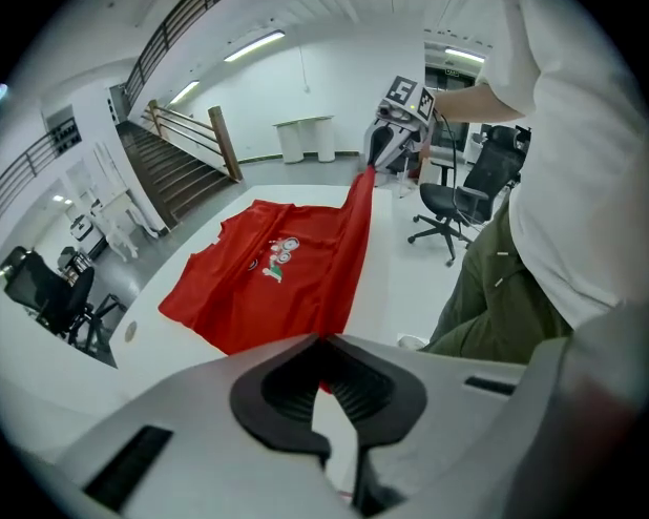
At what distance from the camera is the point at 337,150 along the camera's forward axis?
2.655m

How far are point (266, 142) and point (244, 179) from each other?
4.299 ft

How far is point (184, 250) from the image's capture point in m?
0.386

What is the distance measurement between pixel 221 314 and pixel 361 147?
126.29 inches

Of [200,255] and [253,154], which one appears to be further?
[253,154]

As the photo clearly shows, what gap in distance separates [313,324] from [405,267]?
4.066 feet

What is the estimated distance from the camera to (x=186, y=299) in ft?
0.841

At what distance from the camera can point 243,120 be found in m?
2.557

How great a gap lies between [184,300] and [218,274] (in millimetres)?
94

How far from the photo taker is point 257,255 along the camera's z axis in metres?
0.327

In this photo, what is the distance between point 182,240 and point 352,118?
3.087 meters

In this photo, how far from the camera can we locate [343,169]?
217.0cm

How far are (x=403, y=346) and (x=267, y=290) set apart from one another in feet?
2.930

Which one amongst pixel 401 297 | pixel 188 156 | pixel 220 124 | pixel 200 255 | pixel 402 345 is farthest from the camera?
pixel 188 156

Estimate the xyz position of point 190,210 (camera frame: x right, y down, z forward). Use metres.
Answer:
(-1.922, -0.704, 1.808)

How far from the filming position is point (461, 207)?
0.959 m

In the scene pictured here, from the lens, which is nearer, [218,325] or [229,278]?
[218,325]

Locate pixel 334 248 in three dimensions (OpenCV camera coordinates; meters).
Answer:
(0.020, -0.023, 0.322)

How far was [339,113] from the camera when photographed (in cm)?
214.5

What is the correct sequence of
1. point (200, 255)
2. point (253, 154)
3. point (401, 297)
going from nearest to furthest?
point (200, 255), point (401, 297), point (253, 154)

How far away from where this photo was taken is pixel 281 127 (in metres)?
2.209

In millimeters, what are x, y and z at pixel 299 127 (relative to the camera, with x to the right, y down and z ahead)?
(-450, -2469, 2427)
